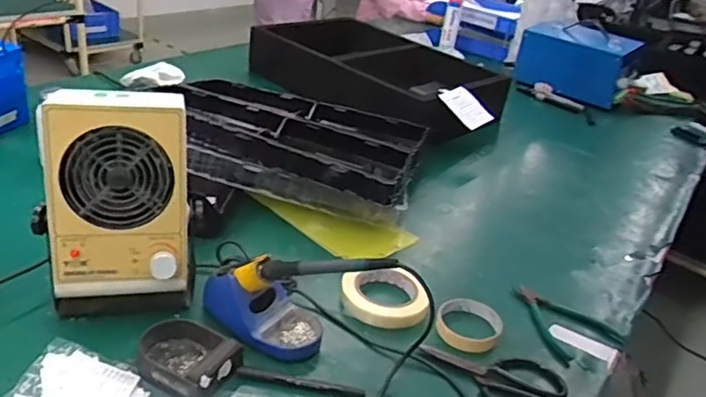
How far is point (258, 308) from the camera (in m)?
0.66
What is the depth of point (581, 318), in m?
0.81
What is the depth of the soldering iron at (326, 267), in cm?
63.9
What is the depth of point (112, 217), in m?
0.63
